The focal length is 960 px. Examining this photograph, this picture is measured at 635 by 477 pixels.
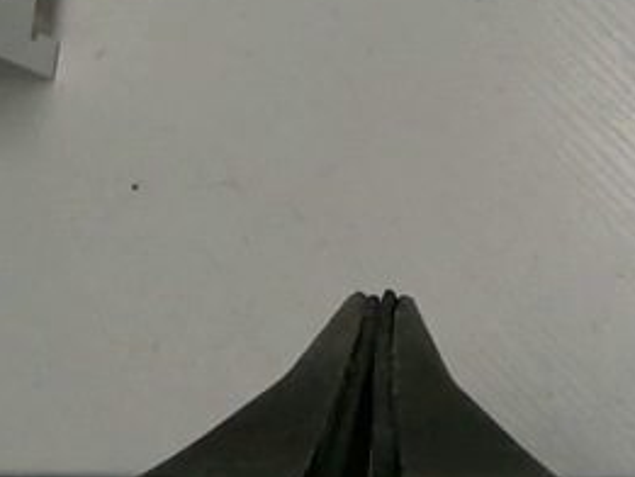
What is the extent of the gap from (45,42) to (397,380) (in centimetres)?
40.1

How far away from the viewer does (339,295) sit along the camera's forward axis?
397 mm

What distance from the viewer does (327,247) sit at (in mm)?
403

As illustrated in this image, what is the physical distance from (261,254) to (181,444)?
0.09m

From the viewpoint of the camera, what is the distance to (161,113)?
44.8 cm

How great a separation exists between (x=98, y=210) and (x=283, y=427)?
0.38 meters

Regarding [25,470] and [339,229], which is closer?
[339,229]

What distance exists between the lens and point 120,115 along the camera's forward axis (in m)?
0.46

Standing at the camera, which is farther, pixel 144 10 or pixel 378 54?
pixel 144 10

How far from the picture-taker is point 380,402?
10.4 centimetres

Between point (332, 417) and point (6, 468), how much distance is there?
0.40 meters

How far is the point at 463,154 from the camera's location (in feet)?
1.25

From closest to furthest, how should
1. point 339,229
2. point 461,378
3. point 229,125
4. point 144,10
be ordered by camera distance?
point 461,378, point 339,229, point 229,125, point 144,10

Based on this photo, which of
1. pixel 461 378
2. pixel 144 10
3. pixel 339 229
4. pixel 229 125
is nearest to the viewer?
pixel 461 378

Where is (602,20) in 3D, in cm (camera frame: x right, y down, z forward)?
(11.2, -8.6, 36.4)

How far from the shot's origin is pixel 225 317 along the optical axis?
0.42 meters

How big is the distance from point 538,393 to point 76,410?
0.698 ft

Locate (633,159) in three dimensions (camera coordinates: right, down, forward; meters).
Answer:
(0.120, -0.030, 0.352)

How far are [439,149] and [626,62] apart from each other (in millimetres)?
82

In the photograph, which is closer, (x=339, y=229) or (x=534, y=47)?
(x=534, y=47)

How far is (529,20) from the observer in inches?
14.84

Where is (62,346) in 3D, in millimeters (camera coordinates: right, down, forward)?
(-116, 49, 454)

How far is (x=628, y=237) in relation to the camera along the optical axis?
1.145 feet
